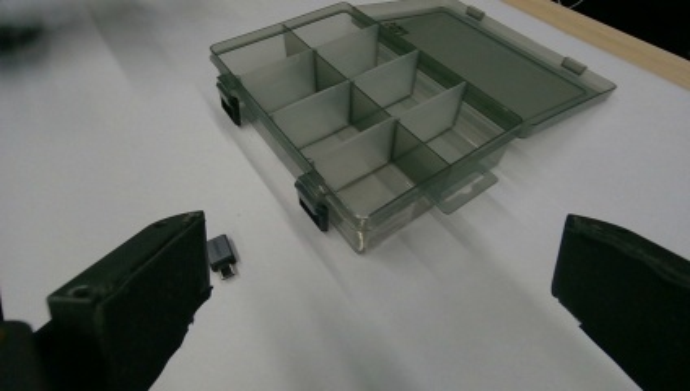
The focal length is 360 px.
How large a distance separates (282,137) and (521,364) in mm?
178

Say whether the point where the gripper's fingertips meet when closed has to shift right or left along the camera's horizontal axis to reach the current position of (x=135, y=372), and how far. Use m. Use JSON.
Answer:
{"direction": "left", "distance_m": 0.046}

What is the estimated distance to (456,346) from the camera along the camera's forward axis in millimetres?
180

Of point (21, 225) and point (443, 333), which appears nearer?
point (443, 333)

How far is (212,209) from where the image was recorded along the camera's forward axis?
232mm

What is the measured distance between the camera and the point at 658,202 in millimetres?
232

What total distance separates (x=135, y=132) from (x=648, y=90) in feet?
1.411

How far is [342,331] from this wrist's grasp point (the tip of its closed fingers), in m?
0.097

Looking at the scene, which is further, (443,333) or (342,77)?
(342,77)

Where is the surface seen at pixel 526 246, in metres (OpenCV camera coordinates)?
(0.111, 0.031, 0.214)

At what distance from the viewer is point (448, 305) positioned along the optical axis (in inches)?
7.58

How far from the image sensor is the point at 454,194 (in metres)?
0.194

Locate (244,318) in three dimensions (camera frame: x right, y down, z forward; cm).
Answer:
(-5.3, 6.6, 18.9)

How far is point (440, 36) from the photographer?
350 mm

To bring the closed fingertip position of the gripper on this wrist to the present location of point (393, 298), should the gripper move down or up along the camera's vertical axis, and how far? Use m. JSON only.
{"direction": "down", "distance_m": 0.051}

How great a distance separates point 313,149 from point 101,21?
31.0 cm

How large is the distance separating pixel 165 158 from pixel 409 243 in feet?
0.607

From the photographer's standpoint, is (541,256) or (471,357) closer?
(471,357)

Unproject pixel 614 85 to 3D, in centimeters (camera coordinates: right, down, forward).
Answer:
(22.7, -9.2, 29.5)

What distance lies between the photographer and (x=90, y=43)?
1.161 feet

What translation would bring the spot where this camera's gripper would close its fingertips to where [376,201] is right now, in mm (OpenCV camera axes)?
(12, -3, 120)

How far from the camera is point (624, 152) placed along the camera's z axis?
10.22 inches

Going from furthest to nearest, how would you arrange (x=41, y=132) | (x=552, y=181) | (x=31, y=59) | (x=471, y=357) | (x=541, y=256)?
(x=31, y=59) → (x=41, y=132) → (x=552, y=181) → (x=541, y=256) → (x=471, y=357)

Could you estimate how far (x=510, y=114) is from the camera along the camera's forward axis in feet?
0.738

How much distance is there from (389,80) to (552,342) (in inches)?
7.84

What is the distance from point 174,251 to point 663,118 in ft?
1.199

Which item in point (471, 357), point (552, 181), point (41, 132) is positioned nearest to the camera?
point (471, 357)
